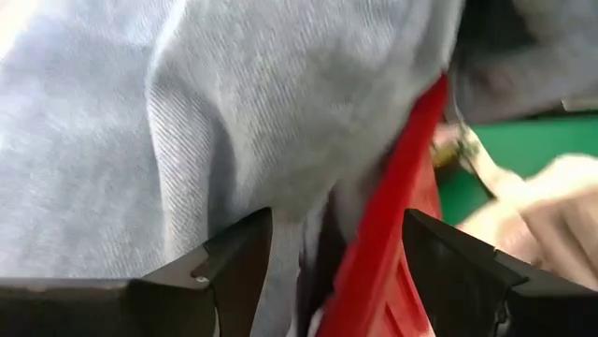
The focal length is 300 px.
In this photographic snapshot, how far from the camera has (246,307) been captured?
79 millimetres

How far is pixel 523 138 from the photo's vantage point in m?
0.420

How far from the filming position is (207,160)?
0.295 feet

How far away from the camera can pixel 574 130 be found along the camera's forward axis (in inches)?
15.39

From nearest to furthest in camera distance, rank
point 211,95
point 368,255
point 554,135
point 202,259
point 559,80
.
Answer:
1. point 202,259
2. point 211,95
3. point 368,255
4. point 559,80
5. point 554,135

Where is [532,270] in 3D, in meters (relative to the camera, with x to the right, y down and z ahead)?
(0.049, 0.021, 0.064)

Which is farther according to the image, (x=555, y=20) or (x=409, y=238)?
(x=555, y=20)

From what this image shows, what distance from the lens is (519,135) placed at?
0.426 metres

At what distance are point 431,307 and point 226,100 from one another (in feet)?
0.275

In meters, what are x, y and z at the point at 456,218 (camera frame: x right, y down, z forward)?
(0.193, 0.058, 0.374)

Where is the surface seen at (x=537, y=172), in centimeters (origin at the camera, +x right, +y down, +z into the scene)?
(29.1, 0.1, 36.9)

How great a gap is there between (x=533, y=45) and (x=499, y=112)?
53 mm

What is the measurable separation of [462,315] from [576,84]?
201mm

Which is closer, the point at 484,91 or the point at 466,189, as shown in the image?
the point at 484,91

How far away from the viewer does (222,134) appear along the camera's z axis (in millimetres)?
91

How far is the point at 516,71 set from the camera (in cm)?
20.1

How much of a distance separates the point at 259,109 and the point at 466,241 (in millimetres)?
68

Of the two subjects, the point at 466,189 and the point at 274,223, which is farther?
the point at 466,189

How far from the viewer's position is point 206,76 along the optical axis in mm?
87

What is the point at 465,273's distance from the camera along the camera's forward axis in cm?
7.0

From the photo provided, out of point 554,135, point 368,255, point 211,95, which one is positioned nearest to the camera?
point 211,95

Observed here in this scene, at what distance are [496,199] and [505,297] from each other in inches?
14.28
